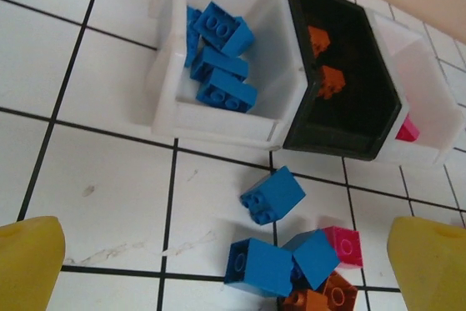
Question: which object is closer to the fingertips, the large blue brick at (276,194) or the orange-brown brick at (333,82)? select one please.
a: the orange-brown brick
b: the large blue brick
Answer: b

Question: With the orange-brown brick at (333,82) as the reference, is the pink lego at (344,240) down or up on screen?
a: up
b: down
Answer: b

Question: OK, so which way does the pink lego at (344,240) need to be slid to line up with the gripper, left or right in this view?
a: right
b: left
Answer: b

